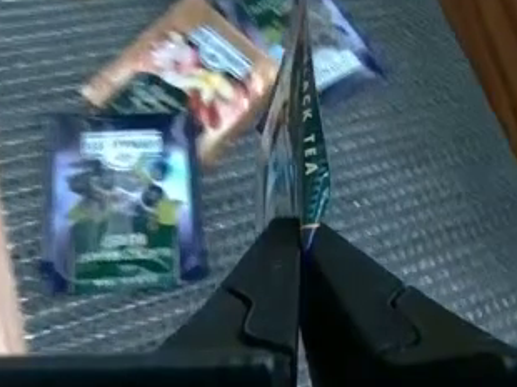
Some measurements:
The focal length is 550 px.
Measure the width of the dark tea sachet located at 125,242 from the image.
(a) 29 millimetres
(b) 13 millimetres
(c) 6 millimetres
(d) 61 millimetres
d
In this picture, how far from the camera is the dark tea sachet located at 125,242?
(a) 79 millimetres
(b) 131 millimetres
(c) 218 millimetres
c
